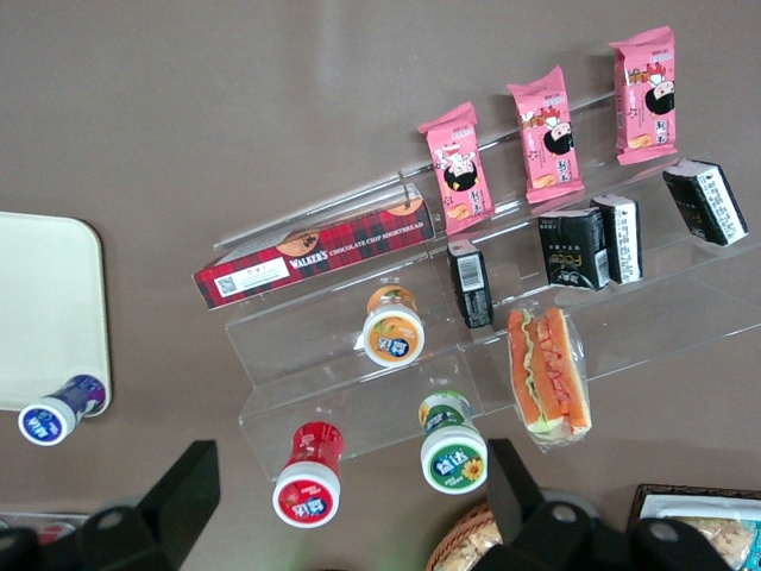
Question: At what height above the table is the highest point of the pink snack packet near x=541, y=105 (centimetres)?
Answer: It reaches 6.8 centimetres.

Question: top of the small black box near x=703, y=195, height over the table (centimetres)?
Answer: Its top is 14.5 centimetres up.

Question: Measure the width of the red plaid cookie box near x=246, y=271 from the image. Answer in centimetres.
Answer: Around 4.3 centimetres, I'd say.

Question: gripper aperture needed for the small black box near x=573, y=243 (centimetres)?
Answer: I'd put it at 5.3 centimetres.

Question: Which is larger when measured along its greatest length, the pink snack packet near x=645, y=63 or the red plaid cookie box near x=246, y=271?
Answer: Looks like the red plaid cookie box.

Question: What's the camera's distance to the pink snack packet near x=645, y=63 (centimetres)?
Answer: Close to 43.6 centimetres.

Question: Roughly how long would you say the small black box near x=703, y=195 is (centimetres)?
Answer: About 8.5 centimetres, I think.

